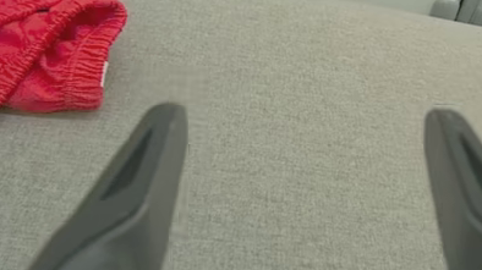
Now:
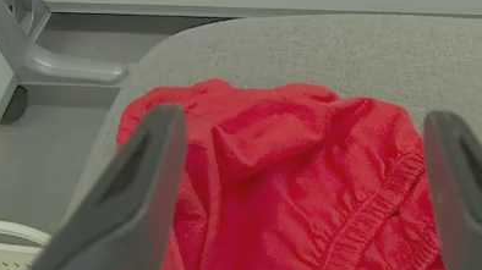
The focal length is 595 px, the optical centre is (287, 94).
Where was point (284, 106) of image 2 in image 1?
out of view
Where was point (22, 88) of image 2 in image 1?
out of view
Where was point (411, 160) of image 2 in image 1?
out of view
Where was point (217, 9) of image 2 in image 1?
out of view
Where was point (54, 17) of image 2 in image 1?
out of view
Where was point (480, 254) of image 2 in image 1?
on the gripper
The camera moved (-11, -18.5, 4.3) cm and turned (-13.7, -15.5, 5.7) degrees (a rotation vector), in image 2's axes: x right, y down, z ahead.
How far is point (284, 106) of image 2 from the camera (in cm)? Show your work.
Same point in image 1: out of view, so can't triangulate
Depth by eye ~ 32.5 cm
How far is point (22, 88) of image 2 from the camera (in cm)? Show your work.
Same point in image 1: out of view, so can't triangulate
Depth by eye ~ 84.1 cm
